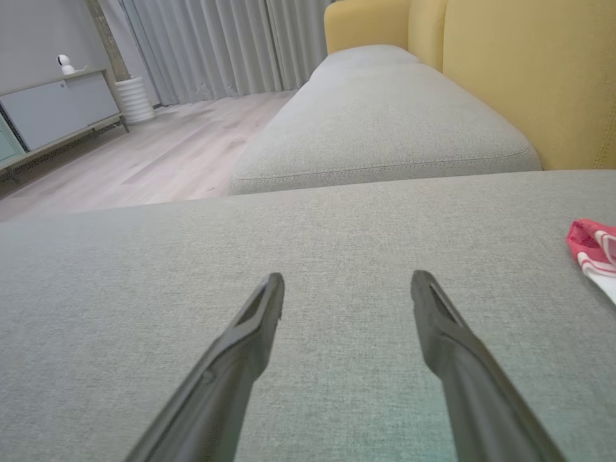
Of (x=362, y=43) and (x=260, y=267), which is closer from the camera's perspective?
(x=260, y=267)

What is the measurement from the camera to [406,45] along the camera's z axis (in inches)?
89.98

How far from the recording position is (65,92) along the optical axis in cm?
227.7

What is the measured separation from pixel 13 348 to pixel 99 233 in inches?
6.16

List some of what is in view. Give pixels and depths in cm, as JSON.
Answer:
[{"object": "low cabinet", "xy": [2, 129], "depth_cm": 189.3}]

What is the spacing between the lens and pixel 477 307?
0.570 feet

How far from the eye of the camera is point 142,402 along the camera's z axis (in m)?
0.16

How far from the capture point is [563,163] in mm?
461

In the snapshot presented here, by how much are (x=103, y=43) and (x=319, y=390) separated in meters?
3.62

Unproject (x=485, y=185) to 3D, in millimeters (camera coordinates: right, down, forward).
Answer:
(186, -48, 318)

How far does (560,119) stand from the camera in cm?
46.1

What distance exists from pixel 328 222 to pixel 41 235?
1.105 ft

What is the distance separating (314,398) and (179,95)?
4.09 meters

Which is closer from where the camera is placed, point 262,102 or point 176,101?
point 262,102

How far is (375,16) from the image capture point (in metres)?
2.29

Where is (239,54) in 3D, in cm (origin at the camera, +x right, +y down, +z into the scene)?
(-67.3, -176.6, 338.2)

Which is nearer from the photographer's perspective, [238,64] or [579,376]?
[579,376]

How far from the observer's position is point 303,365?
16.4cm
